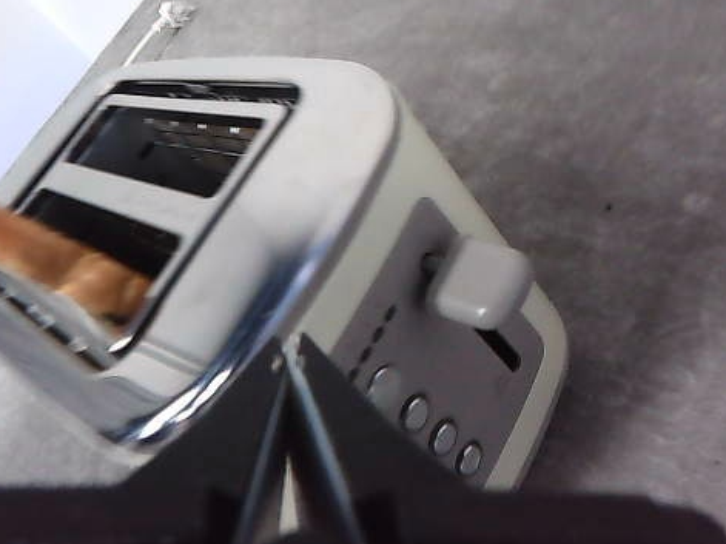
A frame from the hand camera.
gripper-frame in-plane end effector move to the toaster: left 3 millimeters / up 1 millimeter
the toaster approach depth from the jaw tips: 99 millimeters
